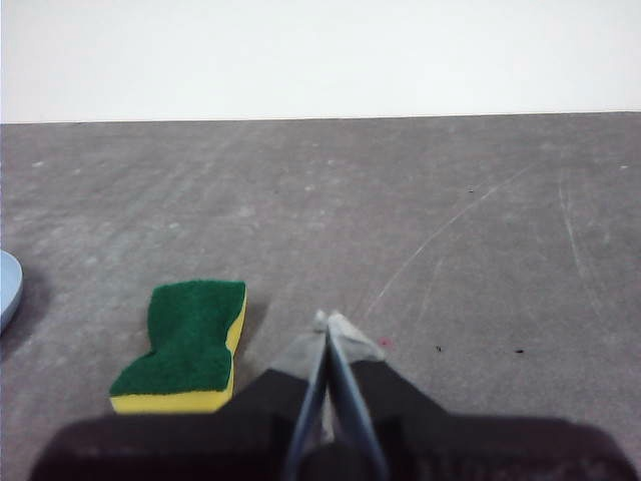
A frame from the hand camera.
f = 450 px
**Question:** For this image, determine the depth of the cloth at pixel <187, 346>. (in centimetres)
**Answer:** 28.2 centimetres or so.

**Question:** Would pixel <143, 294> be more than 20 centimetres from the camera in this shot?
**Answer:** yes

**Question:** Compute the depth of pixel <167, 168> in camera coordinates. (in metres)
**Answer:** It's about 0.619 metres away.

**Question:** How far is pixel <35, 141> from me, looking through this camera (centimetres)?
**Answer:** Close to 74.7 centimetres.

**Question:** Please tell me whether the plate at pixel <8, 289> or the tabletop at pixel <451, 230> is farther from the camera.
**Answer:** The tabletop is the farther one.

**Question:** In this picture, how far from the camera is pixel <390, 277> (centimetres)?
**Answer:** Its depth is about 38.5 centimetres.

